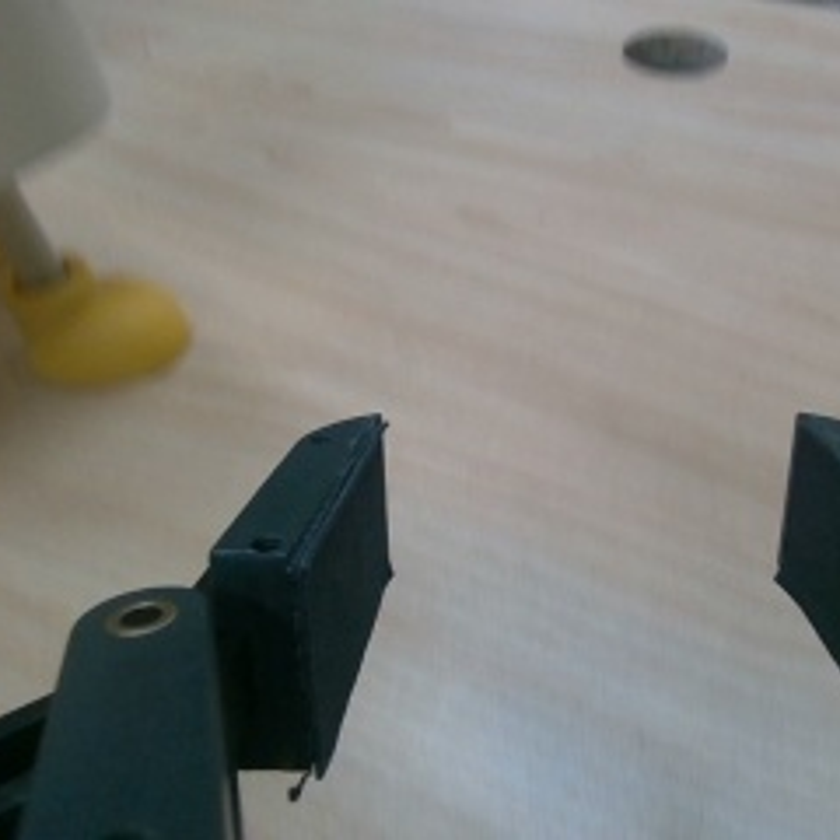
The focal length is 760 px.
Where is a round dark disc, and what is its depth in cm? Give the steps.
Position in the image: (677, 54)
Edge pixels: (624, 52), (726, 52)
Size in the image = 726 - 624 = 102 px
Actual size ≈ 4.7 cm
Depth = focal length * actual size / size in the image = 760 * 4.7 / 102 = 35.0 cm
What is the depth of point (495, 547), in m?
0.19
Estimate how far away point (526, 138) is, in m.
0.31
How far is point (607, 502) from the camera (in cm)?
19.4
